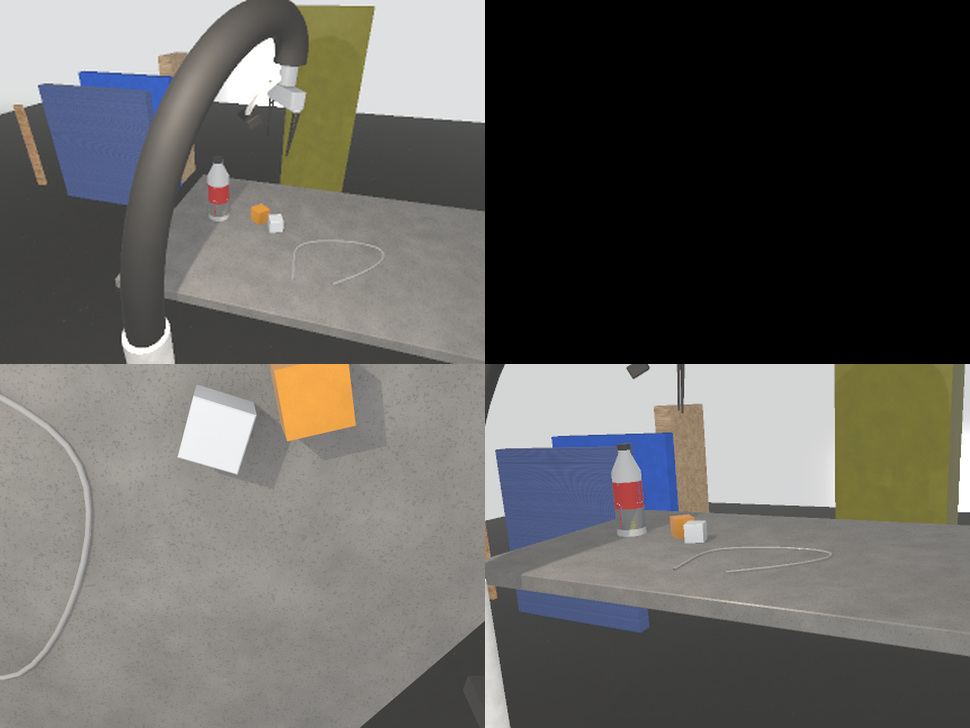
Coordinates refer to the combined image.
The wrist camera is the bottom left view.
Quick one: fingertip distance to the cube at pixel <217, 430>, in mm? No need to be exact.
220mm.
